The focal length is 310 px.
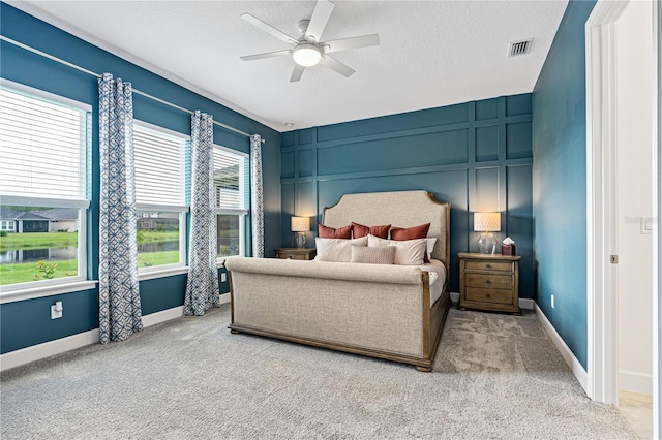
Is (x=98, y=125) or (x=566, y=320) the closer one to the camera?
(x=566, y=320)

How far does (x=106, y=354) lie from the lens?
2688mm

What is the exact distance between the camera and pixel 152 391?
2088 millimetres

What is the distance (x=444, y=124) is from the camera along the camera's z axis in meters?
4.68

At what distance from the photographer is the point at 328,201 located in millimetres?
5516

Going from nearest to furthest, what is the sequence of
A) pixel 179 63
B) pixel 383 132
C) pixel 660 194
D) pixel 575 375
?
pixel 660 194, pixel 575 375, pixel 179 63, pixel 383 132

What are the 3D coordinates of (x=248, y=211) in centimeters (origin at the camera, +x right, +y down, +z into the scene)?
(-134, -14, 511)

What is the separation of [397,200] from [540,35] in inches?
99.0

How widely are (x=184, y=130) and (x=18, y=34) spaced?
5.39 feet

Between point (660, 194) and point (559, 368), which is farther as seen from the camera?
point (559, 368)

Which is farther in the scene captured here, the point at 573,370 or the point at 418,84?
the point at 418,84

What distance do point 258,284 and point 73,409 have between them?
4.91ft

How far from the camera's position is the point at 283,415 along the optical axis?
5.98ft

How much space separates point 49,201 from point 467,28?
155 inches

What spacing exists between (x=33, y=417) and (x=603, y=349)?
3.39 metres

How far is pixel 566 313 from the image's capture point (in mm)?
2518

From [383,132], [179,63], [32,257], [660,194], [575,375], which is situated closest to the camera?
[660,194]

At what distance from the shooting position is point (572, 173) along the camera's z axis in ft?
7.72

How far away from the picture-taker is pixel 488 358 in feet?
8.38

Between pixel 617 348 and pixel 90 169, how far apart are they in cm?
433

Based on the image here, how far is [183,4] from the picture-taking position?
249cm

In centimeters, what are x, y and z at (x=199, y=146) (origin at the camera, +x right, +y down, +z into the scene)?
(-168, -94, 402)

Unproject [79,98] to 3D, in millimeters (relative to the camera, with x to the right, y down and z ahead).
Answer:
(-2313, -1116, 2891)
